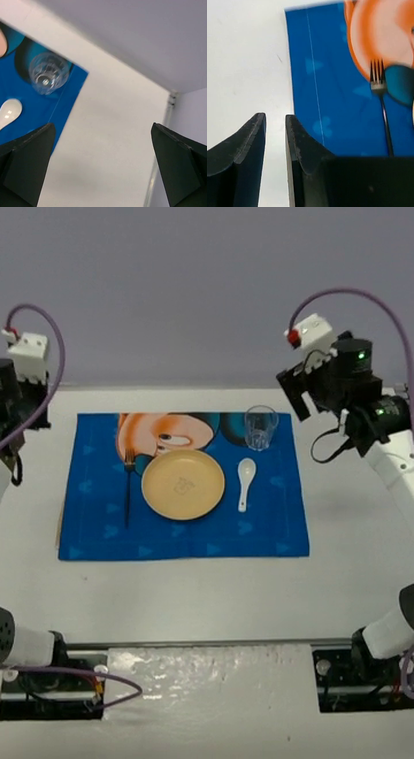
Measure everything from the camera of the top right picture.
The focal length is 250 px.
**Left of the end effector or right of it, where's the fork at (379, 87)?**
Right.

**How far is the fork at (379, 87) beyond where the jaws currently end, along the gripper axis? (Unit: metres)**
~0.19 metres.

